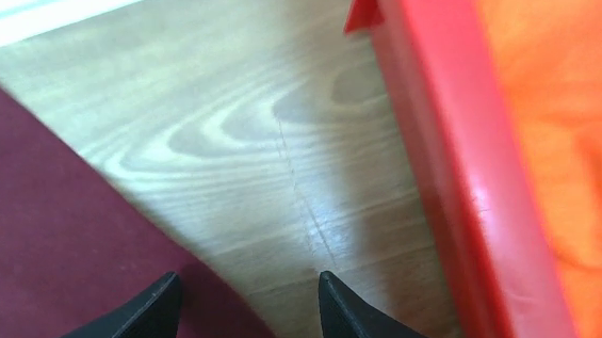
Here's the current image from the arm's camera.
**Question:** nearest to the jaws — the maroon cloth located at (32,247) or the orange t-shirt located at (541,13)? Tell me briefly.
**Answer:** The nearer one: the maroon cloth.

